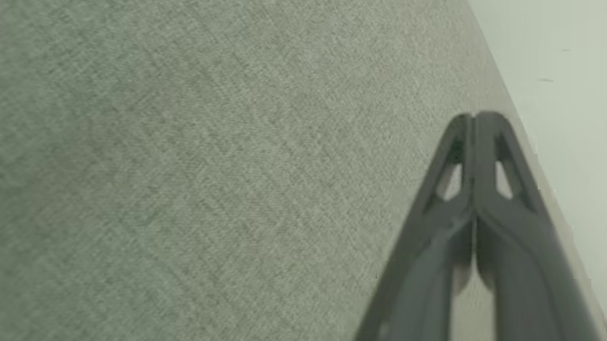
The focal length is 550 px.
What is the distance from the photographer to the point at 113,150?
175 mm

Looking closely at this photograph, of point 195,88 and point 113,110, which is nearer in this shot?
point 113,110

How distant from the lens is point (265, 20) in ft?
0.769

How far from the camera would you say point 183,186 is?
0.189m

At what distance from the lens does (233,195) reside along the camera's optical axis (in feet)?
0.667

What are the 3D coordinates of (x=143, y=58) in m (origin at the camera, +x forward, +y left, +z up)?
(0.187, 0.048, 0.035)

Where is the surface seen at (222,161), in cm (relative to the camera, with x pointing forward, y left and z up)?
(20.2, 2.6, 0.4)

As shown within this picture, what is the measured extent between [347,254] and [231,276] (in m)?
0.061

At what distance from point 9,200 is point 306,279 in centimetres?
10.2

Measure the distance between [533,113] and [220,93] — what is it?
0.528 m

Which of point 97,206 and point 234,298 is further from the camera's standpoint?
point 234,298

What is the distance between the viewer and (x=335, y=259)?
23.4 cm

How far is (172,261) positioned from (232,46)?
82mm

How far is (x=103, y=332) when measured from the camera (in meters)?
0.166

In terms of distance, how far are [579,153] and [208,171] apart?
0.586 meters

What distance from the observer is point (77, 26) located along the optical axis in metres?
0.173

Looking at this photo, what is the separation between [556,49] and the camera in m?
0.581

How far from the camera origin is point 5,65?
15.8cm

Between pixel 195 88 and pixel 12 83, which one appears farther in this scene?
pixel 195 88

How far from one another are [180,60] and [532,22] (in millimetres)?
496

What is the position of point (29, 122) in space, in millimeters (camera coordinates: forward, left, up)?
(161, 67, 13)
